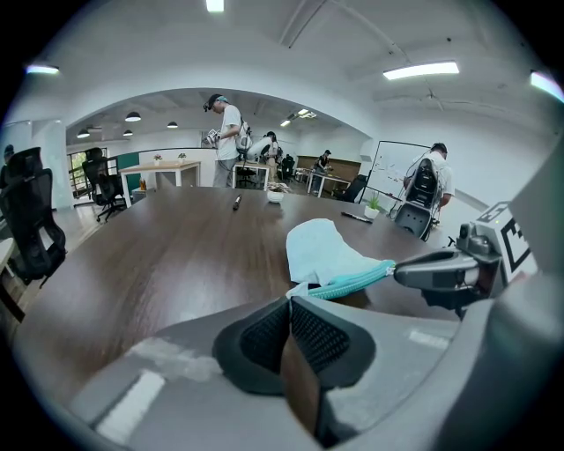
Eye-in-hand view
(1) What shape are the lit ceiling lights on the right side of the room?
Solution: They are long, narrow rectangles.
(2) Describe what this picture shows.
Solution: A fisheye view from a gripper shows a dark wooden table with a light blue cloth-like item held by another gripper on the right, while several people stand or work in the bright office behind it.
(3) Which lies at a shorter distance from the camera: the spot at pixel (392, 258) or the spot at pixel (169, 293)? Tell me briefly.
Solution: The nearer one is the spot at pixel (169, 293).
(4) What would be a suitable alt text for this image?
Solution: Wide-angle gripper view of a light blue fabric item on a brown table in an office with people in the background.
(5) Which is the more faraway one, the spot located at (352, 280) or the spot at pixel (201, 329)? Tell me briefly.
Solution: The spot located at (352, 280) is further.
